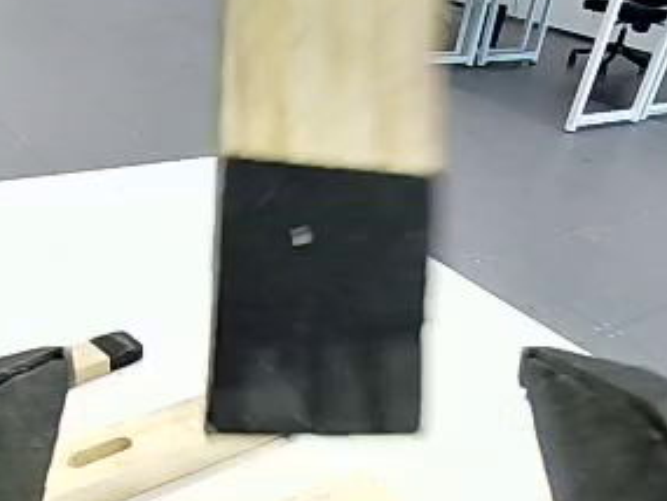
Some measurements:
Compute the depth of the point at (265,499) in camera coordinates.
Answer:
Around 341 millimeters.
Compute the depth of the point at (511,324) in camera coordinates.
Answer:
Around 517 millimeters.
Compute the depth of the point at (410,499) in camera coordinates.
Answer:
Around 354 millimeters.
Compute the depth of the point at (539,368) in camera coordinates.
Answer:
Around 100 millimeters.
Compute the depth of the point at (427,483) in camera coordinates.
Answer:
Around 366 millimeters.
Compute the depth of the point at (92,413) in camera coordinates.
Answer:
Around 381 millimeters.
